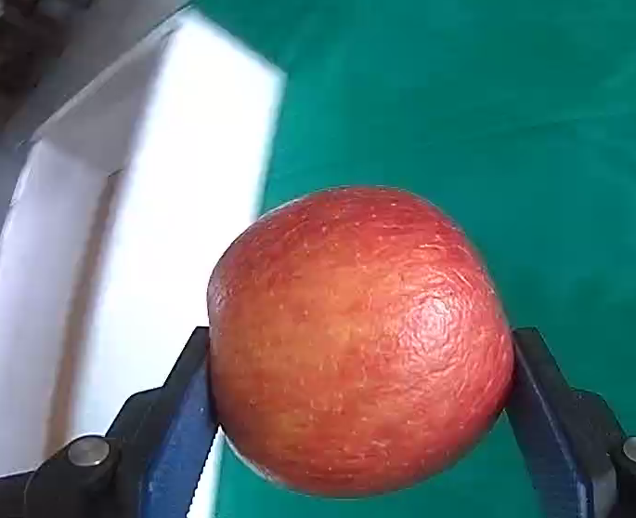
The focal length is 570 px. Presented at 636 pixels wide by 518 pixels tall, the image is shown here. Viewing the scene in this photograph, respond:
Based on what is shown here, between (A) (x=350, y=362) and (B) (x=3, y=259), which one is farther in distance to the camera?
(B) (x=3, y=259)

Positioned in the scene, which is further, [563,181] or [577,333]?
[563,181]

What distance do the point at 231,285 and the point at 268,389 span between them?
0.069 feet

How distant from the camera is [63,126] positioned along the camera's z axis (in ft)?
1.653

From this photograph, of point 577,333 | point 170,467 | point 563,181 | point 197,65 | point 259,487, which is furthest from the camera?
point 197,65

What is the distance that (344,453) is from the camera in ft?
0.296

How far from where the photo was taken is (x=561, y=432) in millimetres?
79

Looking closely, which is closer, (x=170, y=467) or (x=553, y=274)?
(x=170, y=467)

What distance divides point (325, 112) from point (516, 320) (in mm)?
206

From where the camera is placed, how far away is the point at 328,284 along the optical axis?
9.4cm

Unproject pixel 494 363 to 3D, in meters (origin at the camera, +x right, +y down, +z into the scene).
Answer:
(0.031, 0.019, 0.096)

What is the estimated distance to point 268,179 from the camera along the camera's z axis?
0.396m

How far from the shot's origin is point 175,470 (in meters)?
0.086

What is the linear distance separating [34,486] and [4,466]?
54.0 cm

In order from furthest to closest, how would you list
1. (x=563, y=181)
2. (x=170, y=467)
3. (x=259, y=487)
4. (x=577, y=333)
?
(x=259, y=487) > (x=563, y=181) > (x=577, y=333) > (x=170, y=467)

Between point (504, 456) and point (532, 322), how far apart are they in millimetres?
58

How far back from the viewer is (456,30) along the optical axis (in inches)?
12.37

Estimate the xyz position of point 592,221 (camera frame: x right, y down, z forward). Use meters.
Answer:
(0.116, -0.014, 0.223)

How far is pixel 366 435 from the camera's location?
8.9 cm

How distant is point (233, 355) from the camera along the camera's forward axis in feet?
0.321

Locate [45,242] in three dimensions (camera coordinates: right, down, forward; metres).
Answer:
(-0.293, -0.011, 0.566)

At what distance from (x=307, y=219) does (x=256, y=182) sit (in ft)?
1.015

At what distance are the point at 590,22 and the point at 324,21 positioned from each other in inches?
8.90
